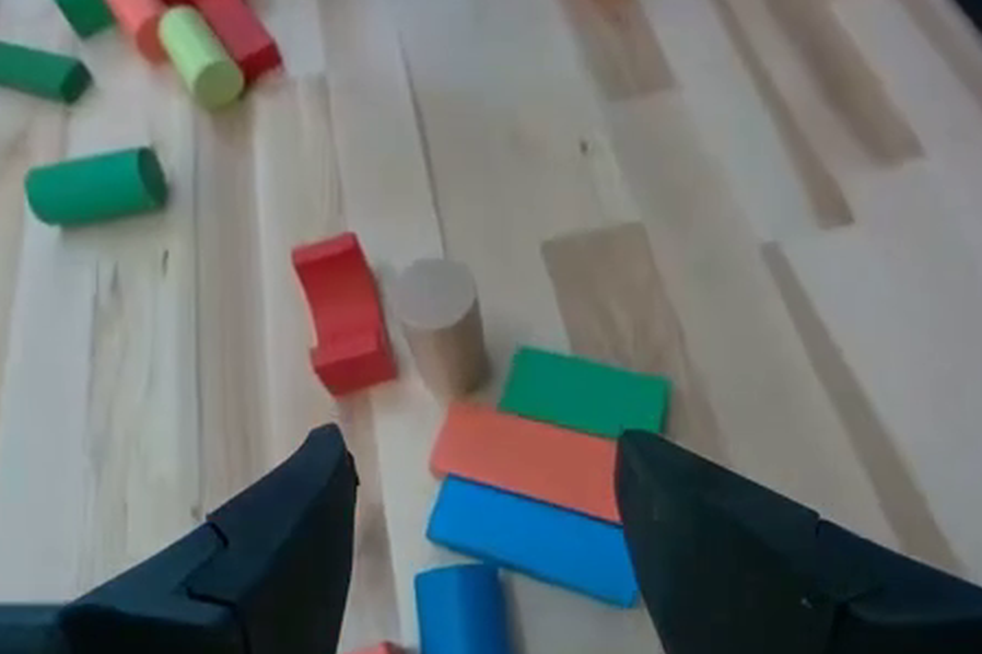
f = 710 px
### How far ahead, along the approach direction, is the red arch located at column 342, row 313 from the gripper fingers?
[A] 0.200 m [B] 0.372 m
A

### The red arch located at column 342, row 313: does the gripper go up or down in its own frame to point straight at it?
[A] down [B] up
A

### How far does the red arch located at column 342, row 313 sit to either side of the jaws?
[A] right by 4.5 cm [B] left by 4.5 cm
B

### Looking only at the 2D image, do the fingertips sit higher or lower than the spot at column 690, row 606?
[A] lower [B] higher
B

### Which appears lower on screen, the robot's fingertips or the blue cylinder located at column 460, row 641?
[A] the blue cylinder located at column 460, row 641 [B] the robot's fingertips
A

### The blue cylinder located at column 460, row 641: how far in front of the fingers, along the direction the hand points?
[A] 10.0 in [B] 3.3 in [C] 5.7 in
B

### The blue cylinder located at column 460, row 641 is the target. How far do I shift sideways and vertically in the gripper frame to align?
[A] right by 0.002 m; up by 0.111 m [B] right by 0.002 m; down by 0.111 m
B

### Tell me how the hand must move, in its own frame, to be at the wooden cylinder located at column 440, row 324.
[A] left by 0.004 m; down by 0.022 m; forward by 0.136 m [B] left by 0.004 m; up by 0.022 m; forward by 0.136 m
A

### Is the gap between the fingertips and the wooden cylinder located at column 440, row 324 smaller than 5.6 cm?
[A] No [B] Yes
A

